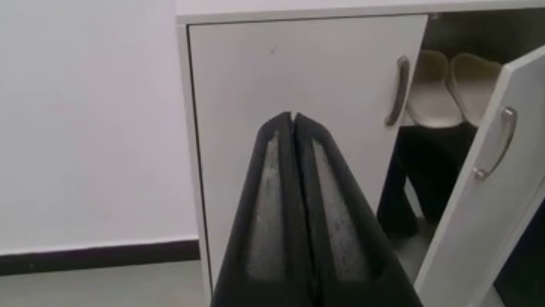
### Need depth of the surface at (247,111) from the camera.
Depth: 54.1 cm.

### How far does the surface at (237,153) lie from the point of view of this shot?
Around 58.0 cm.

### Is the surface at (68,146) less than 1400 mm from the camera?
Yep

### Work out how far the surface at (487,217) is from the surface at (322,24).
Just about 36.1 cm.

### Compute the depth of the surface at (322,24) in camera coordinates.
Somewhere near 48.8 cm.

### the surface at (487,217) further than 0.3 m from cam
Yep

